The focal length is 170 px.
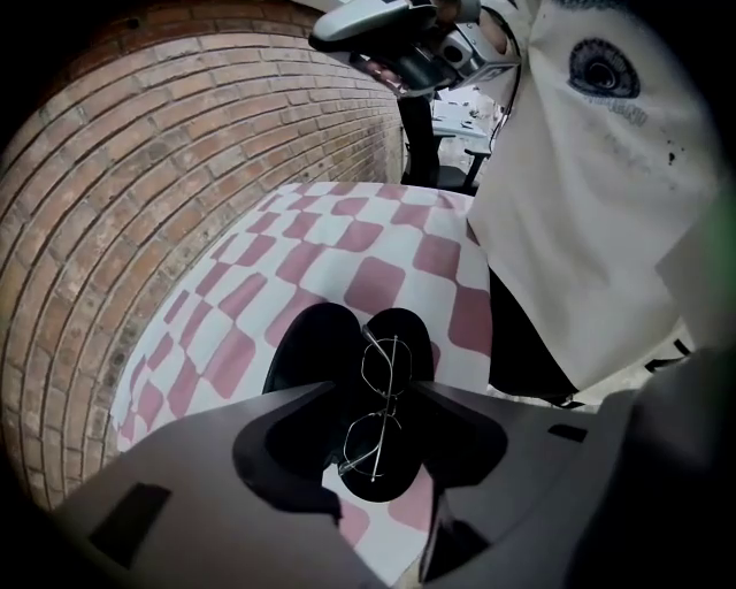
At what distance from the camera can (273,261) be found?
27.9 cm

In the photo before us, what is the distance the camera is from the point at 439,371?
165mm

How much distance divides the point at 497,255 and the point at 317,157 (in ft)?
2.499

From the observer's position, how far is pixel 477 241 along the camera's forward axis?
25.6 centimetres

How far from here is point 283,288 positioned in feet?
0.798

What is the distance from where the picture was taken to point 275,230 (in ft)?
1.100

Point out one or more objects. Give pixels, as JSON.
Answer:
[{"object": "open black glasses case", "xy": [311, 354]}, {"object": "wire-framed glasses", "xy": [389, 397]}]

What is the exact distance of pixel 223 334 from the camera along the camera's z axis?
8.26 inches

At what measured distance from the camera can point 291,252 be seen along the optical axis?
286mm

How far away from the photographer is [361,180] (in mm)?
968

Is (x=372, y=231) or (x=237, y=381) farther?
(x=372, y=231)

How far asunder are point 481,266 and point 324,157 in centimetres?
78.6

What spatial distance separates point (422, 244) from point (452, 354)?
0.171 meters

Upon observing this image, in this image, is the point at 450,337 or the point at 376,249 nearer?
the point at 450,337

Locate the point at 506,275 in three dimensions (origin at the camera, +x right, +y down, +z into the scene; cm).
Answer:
(19.6, -3.0, 20.9)

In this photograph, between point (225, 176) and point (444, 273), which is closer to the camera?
point (444, 273)

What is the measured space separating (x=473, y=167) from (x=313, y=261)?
3.552 ft

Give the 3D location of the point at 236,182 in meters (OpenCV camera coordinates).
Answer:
(-0.366, -0.316, 0.360)
